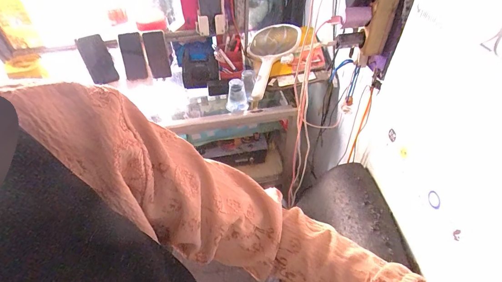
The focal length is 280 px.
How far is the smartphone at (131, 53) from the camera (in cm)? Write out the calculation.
Edge pixels: (127, 32), (138, 80)
True span across the view ≈ 17.9 cm
Apparent span = √((138 - 127)² + (80 - 32)²) = 49 px
Depth = focal length · true span / apparent span = 280 · 17.9 / 49 = 102.3 cm
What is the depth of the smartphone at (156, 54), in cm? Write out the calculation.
Edge pixels: (152, 31), (163, 78)
True span across the view ≈ 17.9 cm
Apparent span = √((163 - 152)² + (78 - 31)²) = 48 px
Depth = focal length · true span / apparent span = 280 · 17.9 / 48 = 104.4 cm
